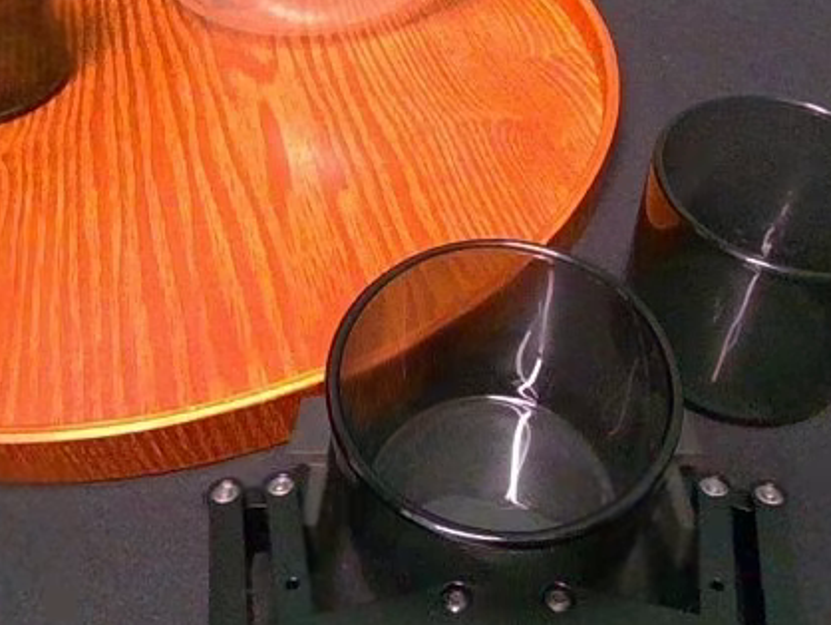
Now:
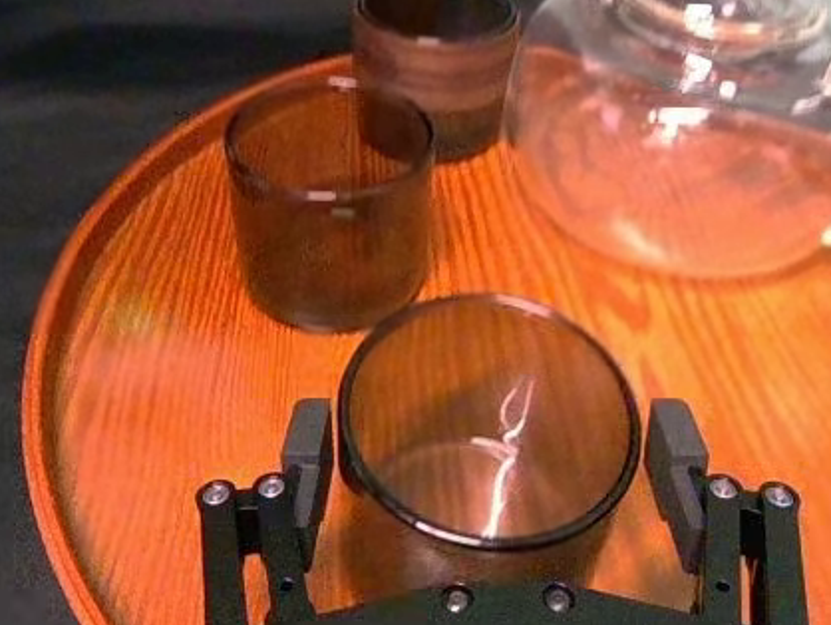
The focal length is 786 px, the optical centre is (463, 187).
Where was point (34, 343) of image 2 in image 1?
out of view
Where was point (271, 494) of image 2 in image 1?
on the gripper
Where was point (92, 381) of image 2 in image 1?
out of view
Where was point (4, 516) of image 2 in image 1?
out of view
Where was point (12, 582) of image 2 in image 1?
out of view
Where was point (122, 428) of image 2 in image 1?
out of view
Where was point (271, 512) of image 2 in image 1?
on the gripper
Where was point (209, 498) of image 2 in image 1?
on the gripper
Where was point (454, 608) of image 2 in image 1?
on the gripper
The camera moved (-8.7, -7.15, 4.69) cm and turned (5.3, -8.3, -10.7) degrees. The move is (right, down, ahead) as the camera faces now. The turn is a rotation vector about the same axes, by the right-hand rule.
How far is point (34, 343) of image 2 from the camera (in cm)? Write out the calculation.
Match in image 1: out of view, so can't triangulate
Depth by eye ≈ 23.7 cm
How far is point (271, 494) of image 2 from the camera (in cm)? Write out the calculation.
Match in image 1: it moves with the camera, so can't triangulate
Depth by eye ≈ 14.9 cm
